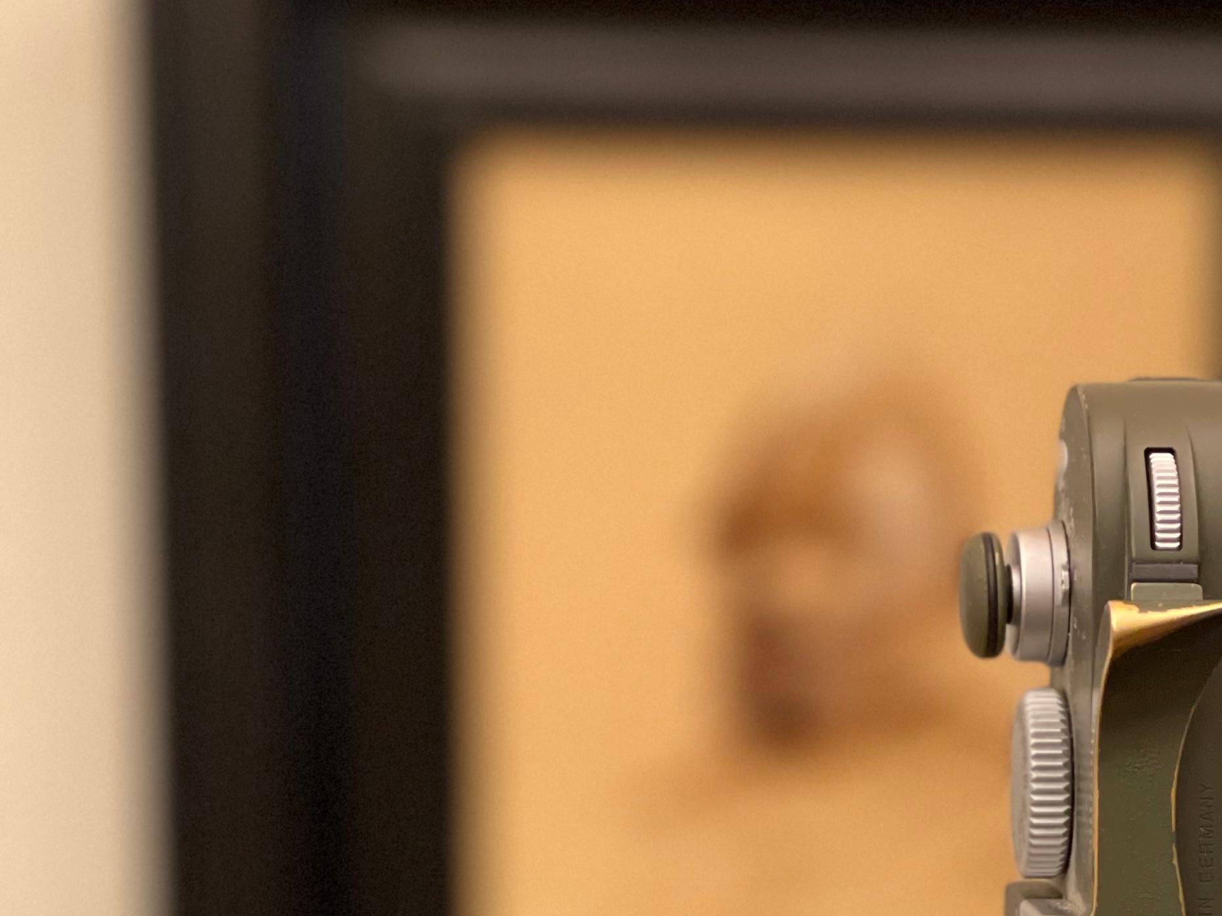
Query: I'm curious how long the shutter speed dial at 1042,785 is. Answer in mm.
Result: 23 mm
